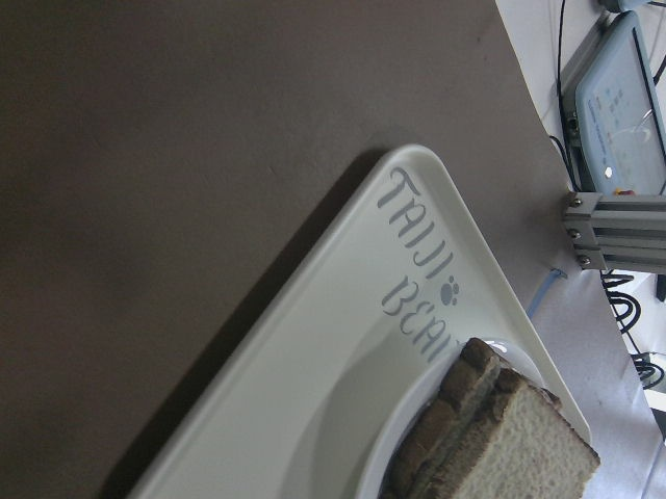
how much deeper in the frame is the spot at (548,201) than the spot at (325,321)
148 mm
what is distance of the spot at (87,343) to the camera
171 mm
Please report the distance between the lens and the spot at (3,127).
148 mm
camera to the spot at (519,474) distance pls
288 mm
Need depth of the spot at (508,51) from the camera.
331 mm
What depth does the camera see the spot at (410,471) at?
275 mm
